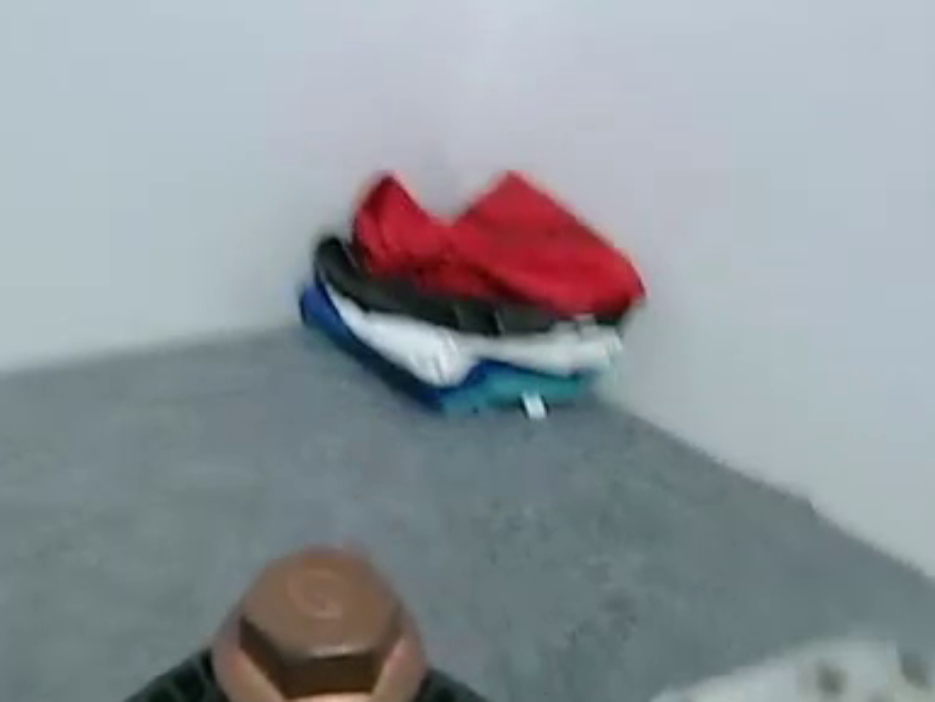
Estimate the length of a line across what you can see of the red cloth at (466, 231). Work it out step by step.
Physical size: about 17.9 cm
Edge pixels: (359, 212), (624, 259)
Size in pixels = sqrt((624 - 359)^2 + (259 - 212)^2) = 269 px
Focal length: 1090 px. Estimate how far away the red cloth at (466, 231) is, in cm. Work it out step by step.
Depth = focal length * physical size / size in pixels = 1090 * 17.9 / 269 = 72.5 cm
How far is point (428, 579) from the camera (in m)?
0.506
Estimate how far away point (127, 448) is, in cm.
54.2
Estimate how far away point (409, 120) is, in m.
0.729
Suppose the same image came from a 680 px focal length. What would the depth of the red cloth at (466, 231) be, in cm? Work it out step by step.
Depth = focal length * physical size / size in pixels = 680 * 17.9 / 269 = 45.2 cm
